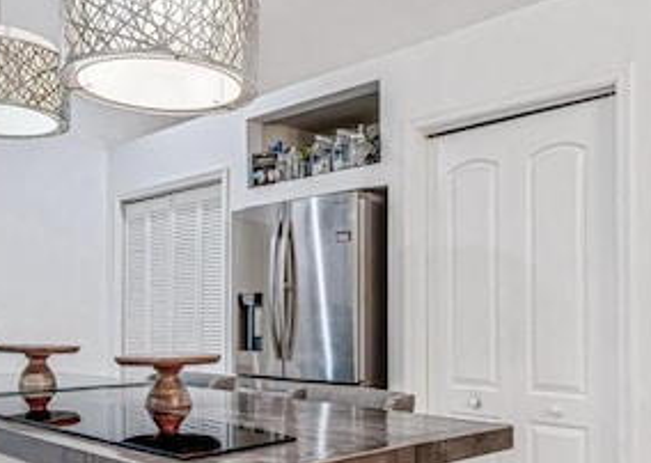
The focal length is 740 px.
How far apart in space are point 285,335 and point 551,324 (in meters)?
1.32

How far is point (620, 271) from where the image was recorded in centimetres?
280

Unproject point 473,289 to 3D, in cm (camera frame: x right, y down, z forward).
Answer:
(64, 27, 330)

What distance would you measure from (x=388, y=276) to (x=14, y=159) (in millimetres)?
2949

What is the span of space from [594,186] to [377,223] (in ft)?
3.24

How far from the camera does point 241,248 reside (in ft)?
13.7

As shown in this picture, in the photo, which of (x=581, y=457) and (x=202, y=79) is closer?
(x=202, y=79)

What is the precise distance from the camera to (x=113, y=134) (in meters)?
5.57

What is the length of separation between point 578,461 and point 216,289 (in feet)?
7.79

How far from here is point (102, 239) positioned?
544 centimetres

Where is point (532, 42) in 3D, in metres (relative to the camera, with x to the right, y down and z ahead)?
(0.80, -0.72, 3.13)

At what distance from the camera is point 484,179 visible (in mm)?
3316

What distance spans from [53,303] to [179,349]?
107 cm

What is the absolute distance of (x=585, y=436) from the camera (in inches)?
115

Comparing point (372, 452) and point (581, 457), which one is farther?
point (581, 457)

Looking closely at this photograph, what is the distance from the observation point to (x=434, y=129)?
347 centimetres

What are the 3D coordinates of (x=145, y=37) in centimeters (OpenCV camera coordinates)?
(-40, -42, 168)

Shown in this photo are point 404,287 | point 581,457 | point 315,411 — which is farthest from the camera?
point 404,287

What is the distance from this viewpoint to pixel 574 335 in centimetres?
298

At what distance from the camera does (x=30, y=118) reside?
9.24 feet

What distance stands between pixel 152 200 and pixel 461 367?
2.73m

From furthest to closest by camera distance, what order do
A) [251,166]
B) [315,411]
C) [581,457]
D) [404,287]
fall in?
[251,166], [404,287], [581,457], [315,411]

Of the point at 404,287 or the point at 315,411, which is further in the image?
the point at 404,287
